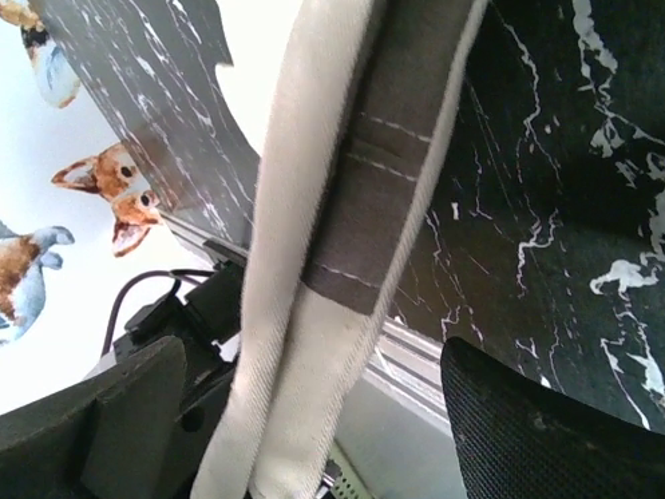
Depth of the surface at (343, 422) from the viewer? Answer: 63.7 cm
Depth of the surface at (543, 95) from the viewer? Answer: 13.3 cm
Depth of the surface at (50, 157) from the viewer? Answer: 70.4 cm
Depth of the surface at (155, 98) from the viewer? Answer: 42.0 cm
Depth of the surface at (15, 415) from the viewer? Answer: 8.5 cm
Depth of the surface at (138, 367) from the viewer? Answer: 11.1 cm
